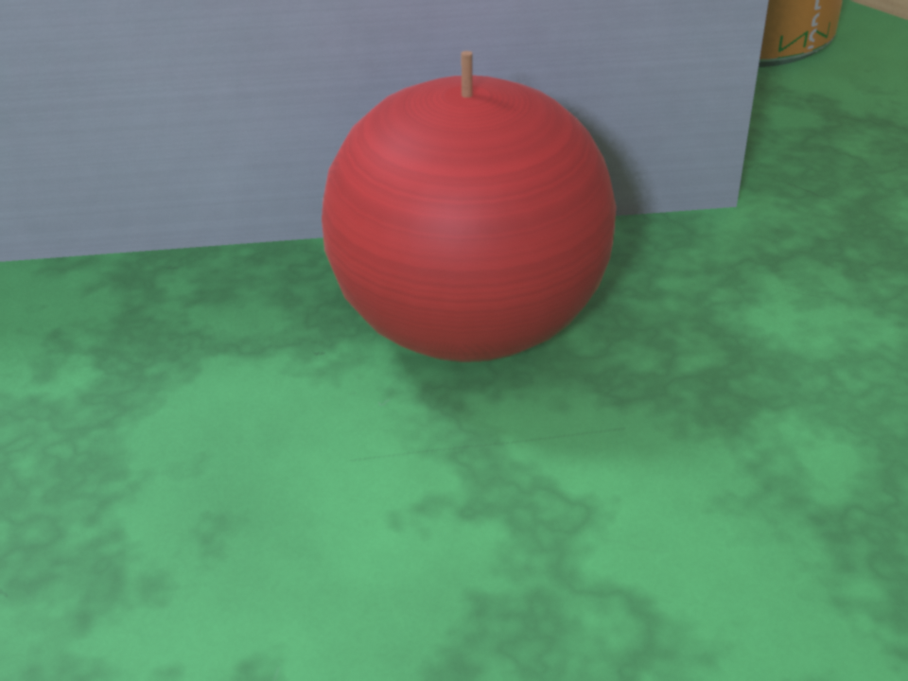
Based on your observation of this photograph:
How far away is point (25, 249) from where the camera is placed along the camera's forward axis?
0.330 m

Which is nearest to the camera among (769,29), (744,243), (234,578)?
(234,578)

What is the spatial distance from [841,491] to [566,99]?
13.2 cm

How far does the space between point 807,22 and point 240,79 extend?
218 mm

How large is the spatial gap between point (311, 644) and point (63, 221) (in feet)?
0.527

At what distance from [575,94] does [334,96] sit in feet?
0.218

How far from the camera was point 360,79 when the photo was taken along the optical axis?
31.0 centimetres

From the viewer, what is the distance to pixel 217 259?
1.086 feet

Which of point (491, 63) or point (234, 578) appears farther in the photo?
point (491, 63)

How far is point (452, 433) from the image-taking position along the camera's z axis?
271 mm

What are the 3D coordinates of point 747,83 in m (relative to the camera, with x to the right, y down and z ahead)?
(0.082, -0.072, 0.324)

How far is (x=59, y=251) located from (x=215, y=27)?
0.083 metres

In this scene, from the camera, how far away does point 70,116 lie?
308 mm

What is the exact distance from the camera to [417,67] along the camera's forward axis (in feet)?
1.018

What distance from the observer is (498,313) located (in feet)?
0.846

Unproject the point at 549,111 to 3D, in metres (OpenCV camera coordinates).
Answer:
(0.022, -0.053, 0.266)

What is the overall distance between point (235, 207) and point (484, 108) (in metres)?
0.100

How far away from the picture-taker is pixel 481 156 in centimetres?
25.1

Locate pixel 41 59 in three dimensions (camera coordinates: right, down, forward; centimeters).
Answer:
(-10.6, -7.2, 29.7)

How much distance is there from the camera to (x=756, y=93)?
0.410 meters

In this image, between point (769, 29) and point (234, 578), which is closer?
point (234, 578)

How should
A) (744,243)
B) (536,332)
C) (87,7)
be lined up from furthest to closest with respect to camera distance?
1. (744,243)
2. (87,7)
3. (536,332)

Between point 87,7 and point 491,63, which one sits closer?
point 87,7
